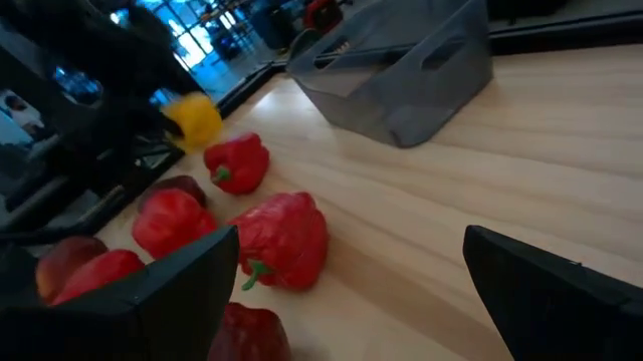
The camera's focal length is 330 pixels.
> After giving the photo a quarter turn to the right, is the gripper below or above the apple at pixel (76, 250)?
Below
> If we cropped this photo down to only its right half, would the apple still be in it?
No
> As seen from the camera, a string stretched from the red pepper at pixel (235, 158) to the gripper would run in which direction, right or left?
Right
